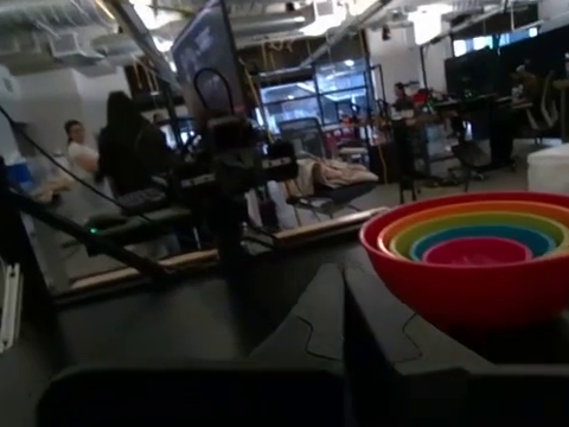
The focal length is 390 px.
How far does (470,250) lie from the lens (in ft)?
1.53

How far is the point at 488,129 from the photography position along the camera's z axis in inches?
154.42

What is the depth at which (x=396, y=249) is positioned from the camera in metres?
0.46

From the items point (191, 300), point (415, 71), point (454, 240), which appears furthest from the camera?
point (415, 71)

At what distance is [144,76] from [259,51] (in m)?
1.49

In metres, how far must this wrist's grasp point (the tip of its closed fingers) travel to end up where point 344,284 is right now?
0.02

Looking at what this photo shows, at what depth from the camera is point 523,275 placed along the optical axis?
303 millimetres

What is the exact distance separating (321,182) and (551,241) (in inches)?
88.14

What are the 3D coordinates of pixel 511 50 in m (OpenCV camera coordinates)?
(2.279, -1.636, 3.751)

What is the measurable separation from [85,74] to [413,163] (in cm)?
392.2

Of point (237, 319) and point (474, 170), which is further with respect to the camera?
point (474, 170)

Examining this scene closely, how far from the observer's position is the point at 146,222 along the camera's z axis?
101.7 cm

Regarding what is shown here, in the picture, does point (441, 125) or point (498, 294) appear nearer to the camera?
point (498, 294)

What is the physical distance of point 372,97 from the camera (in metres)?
5.03

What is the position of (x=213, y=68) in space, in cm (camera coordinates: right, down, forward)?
(-22.0, -45.5, 121.7)

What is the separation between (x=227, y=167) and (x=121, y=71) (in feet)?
16.15

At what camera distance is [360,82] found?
5.04 m

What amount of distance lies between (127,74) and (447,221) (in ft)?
16.80

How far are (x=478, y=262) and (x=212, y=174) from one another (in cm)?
38.8

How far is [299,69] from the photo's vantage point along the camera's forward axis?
5087mm

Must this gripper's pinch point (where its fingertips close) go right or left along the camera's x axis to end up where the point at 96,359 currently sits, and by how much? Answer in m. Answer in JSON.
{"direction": "left", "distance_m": 0.252}

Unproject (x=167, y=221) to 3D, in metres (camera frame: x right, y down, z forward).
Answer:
(-0.303, 0.020, 1.016)

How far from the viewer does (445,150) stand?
404.7 centimetres

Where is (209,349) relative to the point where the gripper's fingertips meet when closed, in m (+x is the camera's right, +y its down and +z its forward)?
(-0.105, 0.144, 0.356)

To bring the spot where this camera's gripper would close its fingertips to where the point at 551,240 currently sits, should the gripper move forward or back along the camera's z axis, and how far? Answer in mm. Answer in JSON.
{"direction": "forward", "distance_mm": 286}

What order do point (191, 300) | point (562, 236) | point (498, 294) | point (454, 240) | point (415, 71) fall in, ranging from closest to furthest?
point (498, 294), point (562, 236), point (454, 240), point (191, 300), point (415, 71)
